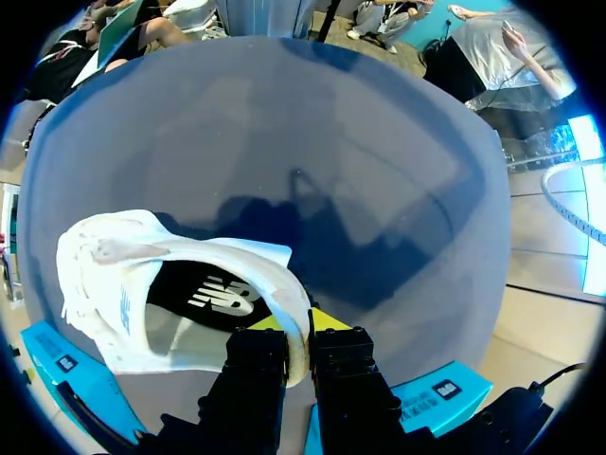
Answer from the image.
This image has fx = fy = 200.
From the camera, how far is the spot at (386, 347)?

26.3 cm

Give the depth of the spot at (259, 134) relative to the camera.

23.1 cm

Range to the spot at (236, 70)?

22.3 cm

